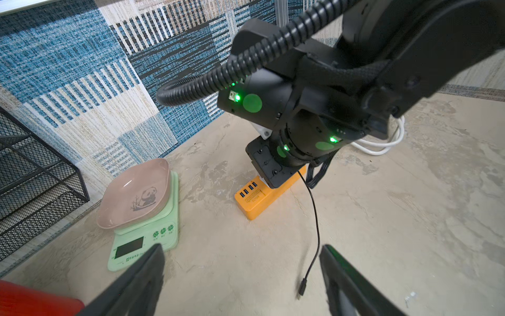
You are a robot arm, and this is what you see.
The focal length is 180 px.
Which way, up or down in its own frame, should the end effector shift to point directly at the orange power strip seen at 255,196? Down
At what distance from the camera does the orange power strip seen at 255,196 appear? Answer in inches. 12.8 inches
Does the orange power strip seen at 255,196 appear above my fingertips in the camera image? Yes
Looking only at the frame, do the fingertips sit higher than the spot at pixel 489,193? No
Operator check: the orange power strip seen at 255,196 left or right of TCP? Right
